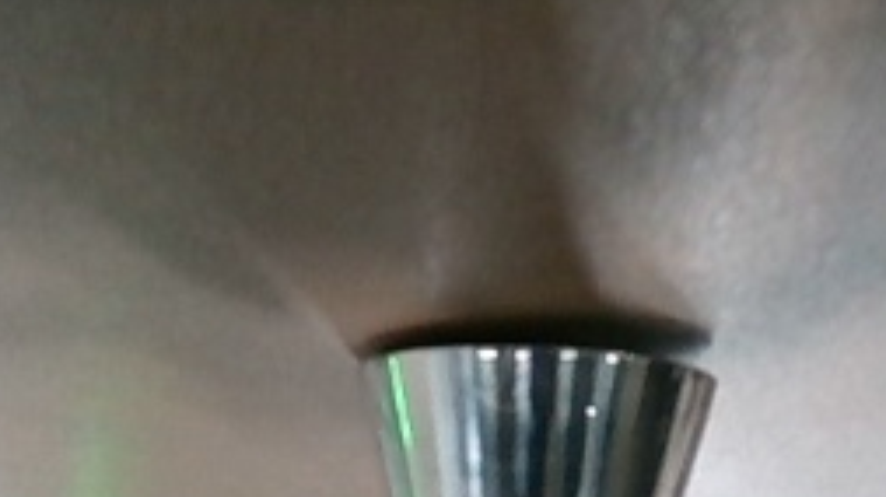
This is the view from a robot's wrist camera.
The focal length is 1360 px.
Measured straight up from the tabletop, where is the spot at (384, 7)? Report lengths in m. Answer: around 0.000 m
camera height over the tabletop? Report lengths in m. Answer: around 0.034 m
